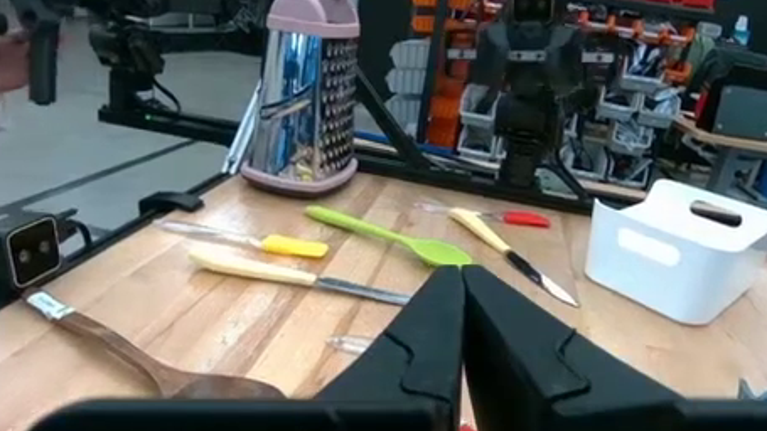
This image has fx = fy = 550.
With a reach of 300mm from the fingertips, would the gripper be able to touch the green spoon at column 439, row 251 without moving the arm? no
Determine whether the gripper fingers lie to the left or right of the dark wooden spoon at column 179, row 384 in image coordinates. right
Which vertical direction in the frame moves the gripper toward the dark wooden spoon at column 179, row 384? down
For the green spoon at column 439, row 251 to reach the dark wooden spoon at column 179, row 384, which depth direction relative to the camera is needed: farther or closer? closer
